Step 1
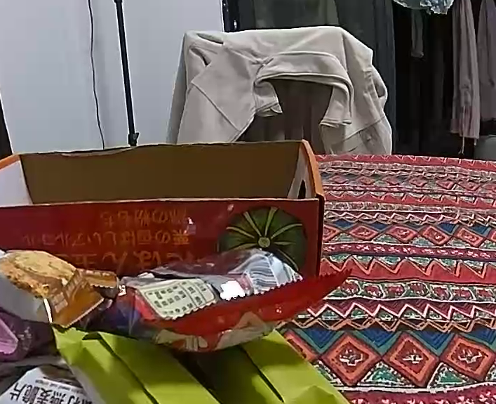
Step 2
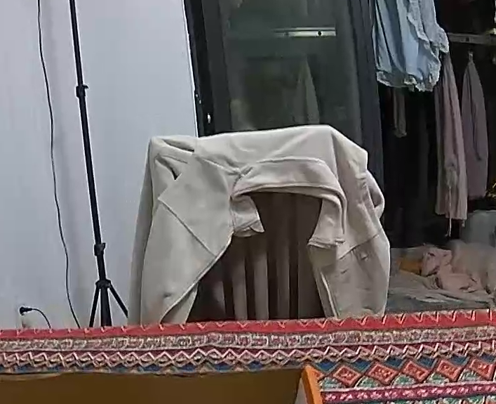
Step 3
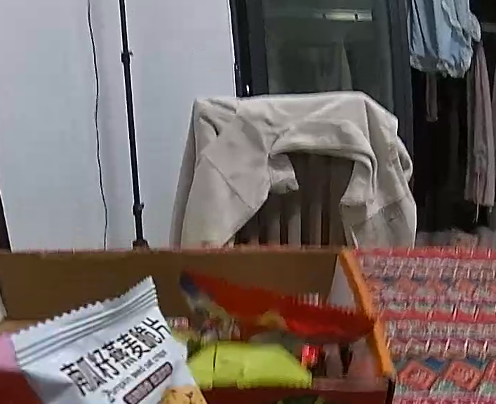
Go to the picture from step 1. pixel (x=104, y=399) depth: 0.19 m
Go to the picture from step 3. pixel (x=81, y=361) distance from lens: 0.10 m
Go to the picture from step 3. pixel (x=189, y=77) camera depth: 1.91 m
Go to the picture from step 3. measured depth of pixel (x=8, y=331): 0.43 m
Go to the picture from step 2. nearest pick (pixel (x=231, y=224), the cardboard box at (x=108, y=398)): The cardboard box at (x=108, y=398)
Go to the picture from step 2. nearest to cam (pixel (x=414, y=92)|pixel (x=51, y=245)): Pixel (x=51, y=245)
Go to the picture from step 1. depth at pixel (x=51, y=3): 1.65 m
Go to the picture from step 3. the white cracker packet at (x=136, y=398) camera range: 0.10 m
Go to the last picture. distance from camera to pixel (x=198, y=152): 1.24 m
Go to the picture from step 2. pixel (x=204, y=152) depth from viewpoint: 1.15 m
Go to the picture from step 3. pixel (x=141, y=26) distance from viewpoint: 1.84 m
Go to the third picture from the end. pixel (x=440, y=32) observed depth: 3.11 m
